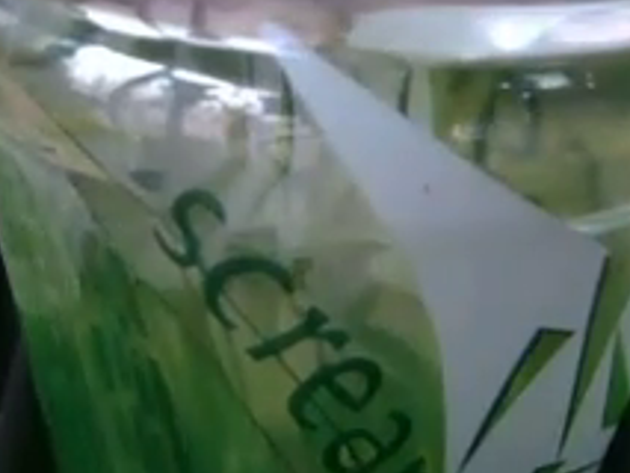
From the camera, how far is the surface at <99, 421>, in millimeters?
Its depth is about 78 mm.
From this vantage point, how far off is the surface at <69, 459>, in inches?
The camera is 3.3 in from the surface at <69, 459>.
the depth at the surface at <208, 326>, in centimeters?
The depth is 6.9 cm.
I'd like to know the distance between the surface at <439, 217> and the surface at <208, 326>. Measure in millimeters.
It comes to 18 mm.
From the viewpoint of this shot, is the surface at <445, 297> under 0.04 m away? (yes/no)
No.
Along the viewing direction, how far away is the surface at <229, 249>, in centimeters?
That's 6.6 cm.
